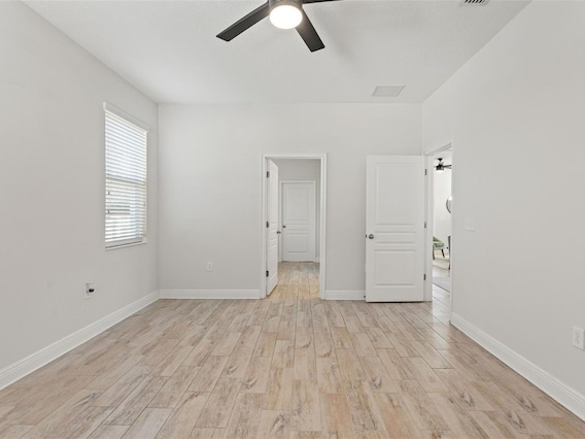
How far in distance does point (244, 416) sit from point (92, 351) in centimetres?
170

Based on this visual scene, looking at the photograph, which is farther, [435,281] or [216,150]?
[435,281]

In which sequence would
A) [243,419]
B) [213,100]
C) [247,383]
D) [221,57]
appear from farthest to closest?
[213,100] → [221,57] → [247,383] → [243,419]

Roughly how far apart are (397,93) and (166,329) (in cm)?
385

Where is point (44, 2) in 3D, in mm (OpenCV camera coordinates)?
(-1839, -1612, 2352)

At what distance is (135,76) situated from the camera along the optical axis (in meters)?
3.54

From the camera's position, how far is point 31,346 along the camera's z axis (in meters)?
2.38

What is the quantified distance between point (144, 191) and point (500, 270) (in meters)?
4.05

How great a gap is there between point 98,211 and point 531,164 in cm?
382

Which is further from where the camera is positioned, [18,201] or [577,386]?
[18,201]

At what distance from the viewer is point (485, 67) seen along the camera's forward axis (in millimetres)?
2798

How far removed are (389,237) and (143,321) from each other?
318 cm

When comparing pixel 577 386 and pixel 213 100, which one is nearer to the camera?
pixel 577 386

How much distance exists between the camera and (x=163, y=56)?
10.1 feet

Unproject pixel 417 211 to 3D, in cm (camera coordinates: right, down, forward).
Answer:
(171, -11, 422)

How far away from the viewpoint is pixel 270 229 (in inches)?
181

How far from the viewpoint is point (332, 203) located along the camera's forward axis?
437 cm

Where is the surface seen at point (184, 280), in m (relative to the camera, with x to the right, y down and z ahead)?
(-1.52, 0.87, 4.46)

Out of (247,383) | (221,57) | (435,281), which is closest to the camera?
(247,383)

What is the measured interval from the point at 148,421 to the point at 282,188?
22.4 feet

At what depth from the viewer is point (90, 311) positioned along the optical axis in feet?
9.95

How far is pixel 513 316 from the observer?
2.41 meters

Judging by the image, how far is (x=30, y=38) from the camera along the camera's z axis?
7.91 ft
